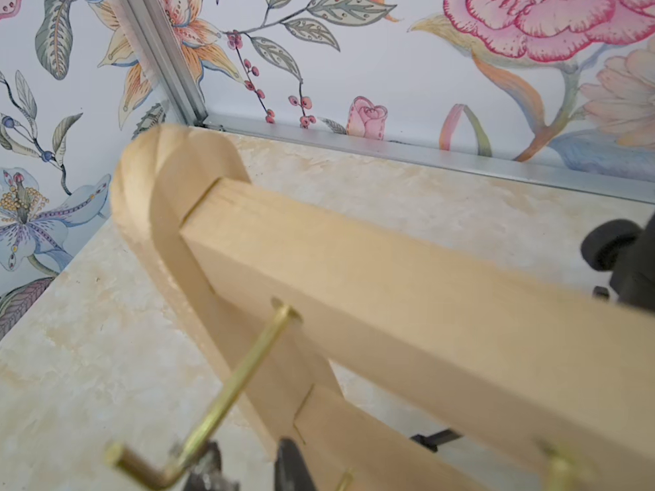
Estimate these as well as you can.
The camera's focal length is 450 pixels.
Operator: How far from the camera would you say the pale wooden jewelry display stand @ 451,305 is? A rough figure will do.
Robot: 0.06 m
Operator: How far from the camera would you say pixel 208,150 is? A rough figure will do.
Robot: 0.08 m
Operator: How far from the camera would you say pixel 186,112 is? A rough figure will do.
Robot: 0.61 m
